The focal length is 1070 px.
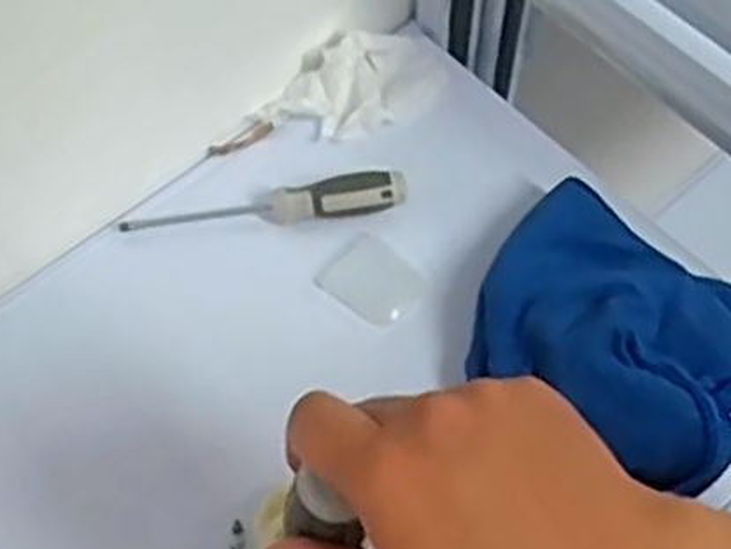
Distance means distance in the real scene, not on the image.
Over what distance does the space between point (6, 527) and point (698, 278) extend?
44.9cm

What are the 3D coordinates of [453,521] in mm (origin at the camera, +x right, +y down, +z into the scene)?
(27, 75, 324)

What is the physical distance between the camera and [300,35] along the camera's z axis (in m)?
0.76

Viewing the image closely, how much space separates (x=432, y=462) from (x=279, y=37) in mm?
492

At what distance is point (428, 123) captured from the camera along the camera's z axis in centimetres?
74.3

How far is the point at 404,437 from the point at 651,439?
0.28 m

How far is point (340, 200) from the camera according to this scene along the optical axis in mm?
696

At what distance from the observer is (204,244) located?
711 millimetres

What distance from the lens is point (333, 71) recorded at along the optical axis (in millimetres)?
741

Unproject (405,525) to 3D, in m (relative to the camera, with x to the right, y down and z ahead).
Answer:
(0.012, 0.077, 0.325)

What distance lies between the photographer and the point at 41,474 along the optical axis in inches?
25.14

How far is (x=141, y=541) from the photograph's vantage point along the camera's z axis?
61.2 cm

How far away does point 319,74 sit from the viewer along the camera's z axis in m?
0.75

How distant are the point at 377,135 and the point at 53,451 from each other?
0.30 meters

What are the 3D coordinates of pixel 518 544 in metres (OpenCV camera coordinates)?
(0.046, 0.081, 0.321)

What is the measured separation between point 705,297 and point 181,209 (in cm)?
34.5

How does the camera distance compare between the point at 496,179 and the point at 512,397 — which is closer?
the point at 512,397

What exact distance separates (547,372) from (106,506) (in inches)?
10.58

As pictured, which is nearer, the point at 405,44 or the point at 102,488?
the point at 102,488

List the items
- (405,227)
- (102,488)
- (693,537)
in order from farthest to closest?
(405,227) > (102,488) > (693,537)

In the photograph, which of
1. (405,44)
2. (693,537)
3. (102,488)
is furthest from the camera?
(405,44)

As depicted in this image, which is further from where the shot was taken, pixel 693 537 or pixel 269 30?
pixel 269 30

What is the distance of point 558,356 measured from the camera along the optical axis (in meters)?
0.58
